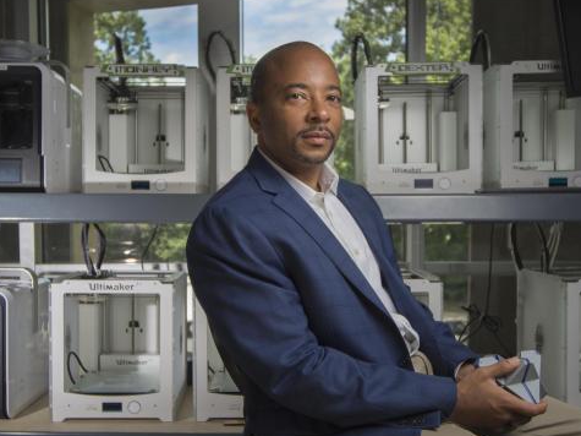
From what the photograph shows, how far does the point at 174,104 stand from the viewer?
226 centimetres

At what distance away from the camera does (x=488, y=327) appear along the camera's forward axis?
2.83 meters

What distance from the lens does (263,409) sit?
126 centimetres

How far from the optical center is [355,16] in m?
3.23

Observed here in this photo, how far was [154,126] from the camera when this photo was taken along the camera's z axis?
7.44ft

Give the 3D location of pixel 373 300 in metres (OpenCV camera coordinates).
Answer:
(0.15, 0.15, 1.30)

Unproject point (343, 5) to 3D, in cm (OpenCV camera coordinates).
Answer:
(23, -94, 324)

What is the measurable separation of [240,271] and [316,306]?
16 cm

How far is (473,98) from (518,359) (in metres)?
0.98

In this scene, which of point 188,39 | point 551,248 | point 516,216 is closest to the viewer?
point 516,216

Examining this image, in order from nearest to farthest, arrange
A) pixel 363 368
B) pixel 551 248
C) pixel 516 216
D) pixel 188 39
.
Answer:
pixel 363 368 → pixel 516 216 → pixel 551 248 → pixel 188 39

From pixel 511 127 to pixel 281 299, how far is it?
1.15 m

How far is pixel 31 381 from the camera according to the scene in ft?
6.81

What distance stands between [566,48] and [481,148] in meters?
0.37

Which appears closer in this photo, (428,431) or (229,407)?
(428,431)

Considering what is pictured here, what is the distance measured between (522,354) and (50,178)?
1.31 meters

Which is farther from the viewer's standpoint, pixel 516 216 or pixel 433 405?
pixel 516 216

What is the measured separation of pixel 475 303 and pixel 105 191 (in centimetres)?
179

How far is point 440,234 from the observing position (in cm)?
321

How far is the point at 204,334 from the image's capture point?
1945 millimetres

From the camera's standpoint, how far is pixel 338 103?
1.42 meters

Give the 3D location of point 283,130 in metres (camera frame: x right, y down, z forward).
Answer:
(-0.02, -0.17, 1.39)

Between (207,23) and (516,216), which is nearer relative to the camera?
(516,216)
